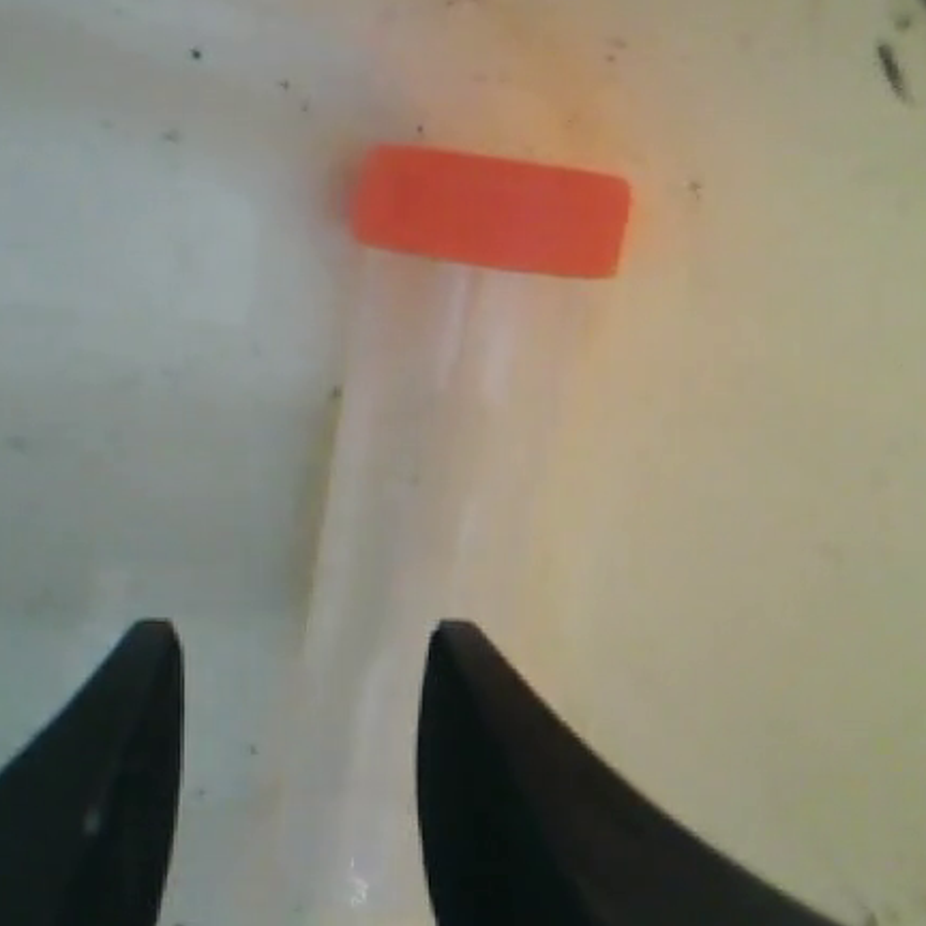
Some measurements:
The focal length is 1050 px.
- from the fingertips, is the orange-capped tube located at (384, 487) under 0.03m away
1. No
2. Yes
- 1.
